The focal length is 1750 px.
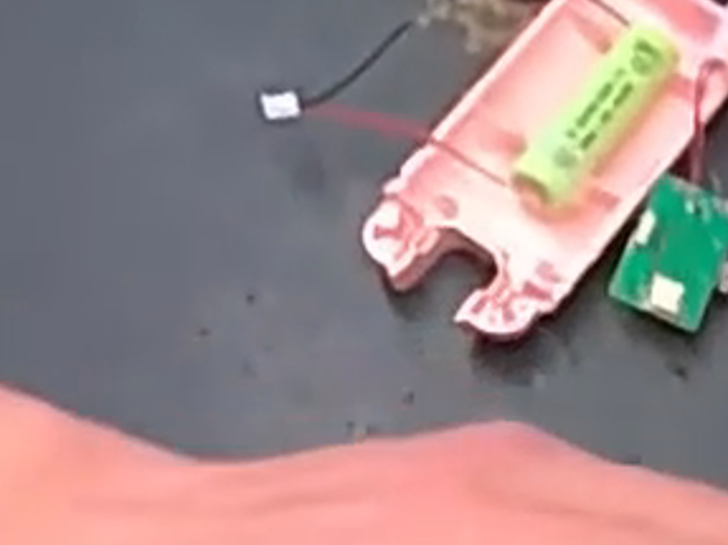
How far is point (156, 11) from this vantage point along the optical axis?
0.420 m

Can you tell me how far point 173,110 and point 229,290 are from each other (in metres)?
0.048

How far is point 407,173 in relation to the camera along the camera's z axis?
14.89 inches

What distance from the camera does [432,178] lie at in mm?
381

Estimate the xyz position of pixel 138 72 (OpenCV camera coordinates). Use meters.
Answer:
(-0.050, -0.046, 0.416)

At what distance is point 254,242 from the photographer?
15.24 inches

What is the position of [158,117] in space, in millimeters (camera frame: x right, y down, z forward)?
(-45, -35, 409)

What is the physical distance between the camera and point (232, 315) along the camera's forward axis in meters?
0.385

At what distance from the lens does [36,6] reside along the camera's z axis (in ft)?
1.398

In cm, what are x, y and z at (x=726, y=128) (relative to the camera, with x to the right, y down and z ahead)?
(8.0, -3.2, 38.2)

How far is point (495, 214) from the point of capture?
0.379 meters

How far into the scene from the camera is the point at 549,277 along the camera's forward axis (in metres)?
0.369

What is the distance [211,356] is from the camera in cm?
38.5
